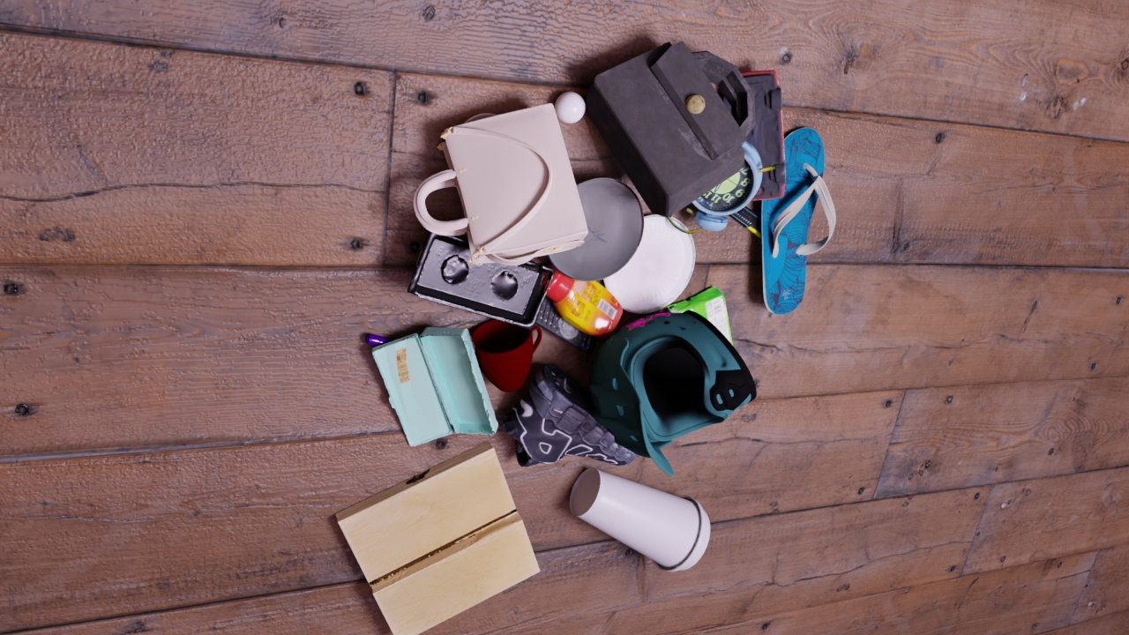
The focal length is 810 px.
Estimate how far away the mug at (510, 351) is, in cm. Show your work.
Edge pixels: (505, 322), (505, 392)
Actual size across the line of sight ~ 10.1 cm
Apparent size = 392 - 322 = 70 px
Distance = focal length * actual size / apparent size = 810 * 10.1 / 70 = 116.9 cm
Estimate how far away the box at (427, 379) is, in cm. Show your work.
Edge pixels: (429, 327), (463, 434)
Actual size across the line of sight ~ 15.7 cm
Apparent size = sqrt((463 - 429)**2 + (434 - 327)**2) = 112 px
Distance = focal length * actual size / apparent size = 810 * 15.7 / 112 = 113.5 cm
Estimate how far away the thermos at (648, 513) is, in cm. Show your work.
Edge pixels: (579, 475), (705, 551)
Actual size across the line of sight ~ 24.3 cm
Apparent size = sqrt((705 - 579)**2 + (551 - 475)**2) = 147 px
Distance = focal length * actual size / apparent size = 810 * 24.3 / 147 = 133.9 cm
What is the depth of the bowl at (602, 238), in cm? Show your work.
Edge pixels: (620, 181), (580, 280)
Actual size across the line of sight ~ 15.0 cm
Apparent size = sqrt((620 - 580)**2 + (280 - 181)**2) = 107 px
Distance = focal length * actual size / apparent size = 810 * 15.0 / 107 = 113.6 cm
